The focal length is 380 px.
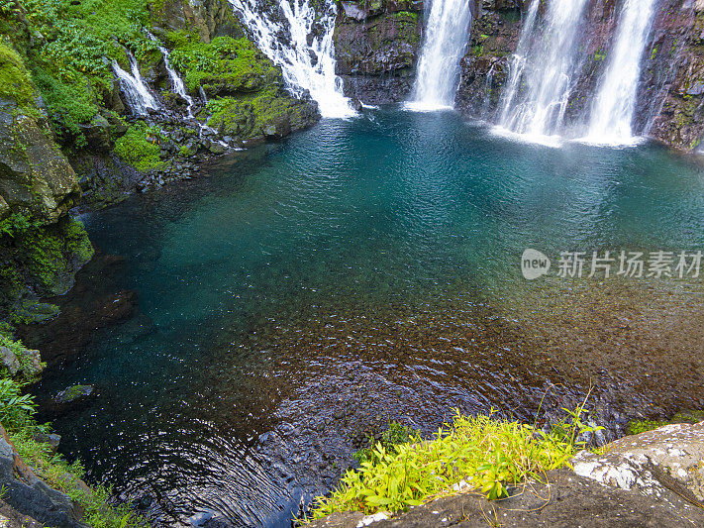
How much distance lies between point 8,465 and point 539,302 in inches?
472

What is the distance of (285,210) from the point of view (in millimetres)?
17097

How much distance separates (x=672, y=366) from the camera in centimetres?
934

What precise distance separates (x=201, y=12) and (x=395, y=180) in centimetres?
1890

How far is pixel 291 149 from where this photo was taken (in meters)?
23.7

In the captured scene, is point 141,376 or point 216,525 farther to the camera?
point 141,376

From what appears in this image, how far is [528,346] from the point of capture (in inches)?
392

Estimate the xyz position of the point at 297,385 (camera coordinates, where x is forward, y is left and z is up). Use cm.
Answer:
(908, 133, -295)

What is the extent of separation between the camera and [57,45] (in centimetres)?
1868

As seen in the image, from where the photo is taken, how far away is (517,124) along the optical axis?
85.9ft

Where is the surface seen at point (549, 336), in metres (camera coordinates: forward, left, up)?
(10.24, -5.30, -1.94)

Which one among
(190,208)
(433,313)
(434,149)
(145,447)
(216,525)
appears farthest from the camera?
(434,149)

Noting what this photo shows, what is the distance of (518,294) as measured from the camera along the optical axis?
38.6 feet

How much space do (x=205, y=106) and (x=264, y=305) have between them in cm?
1838

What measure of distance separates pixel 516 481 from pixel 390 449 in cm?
494

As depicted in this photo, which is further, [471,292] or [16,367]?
[471,292]

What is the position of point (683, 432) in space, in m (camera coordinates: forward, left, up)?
(4.41, -3.81, -1.94)

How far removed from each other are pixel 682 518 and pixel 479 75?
101ft

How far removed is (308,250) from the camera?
14.3 meters

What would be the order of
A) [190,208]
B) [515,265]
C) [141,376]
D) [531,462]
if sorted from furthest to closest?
1. [190,208]
2. [515,265]
3. [141,376]
4. [531,462]

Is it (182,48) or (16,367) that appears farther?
(182,48)

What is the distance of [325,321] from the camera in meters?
11.0

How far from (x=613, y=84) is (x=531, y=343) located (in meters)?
21.8
